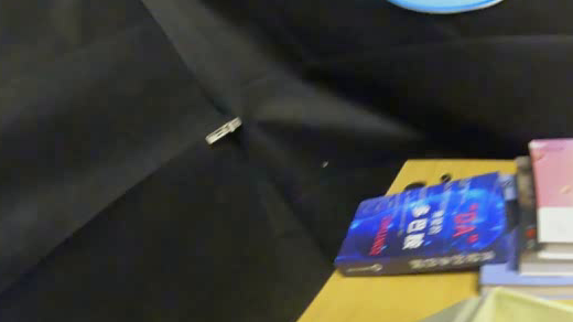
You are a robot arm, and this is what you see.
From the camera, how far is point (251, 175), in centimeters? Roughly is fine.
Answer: 96 centimeters.
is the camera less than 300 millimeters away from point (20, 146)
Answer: No.
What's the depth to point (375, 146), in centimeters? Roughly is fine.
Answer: 88 centimeters.
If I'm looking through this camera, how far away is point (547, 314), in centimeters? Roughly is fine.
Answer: 20 centimeters.
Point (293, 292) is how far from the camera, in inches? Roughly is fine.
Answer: 38 inches.
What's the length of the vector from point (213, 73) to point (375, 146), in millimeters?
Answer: 453 millimeters.
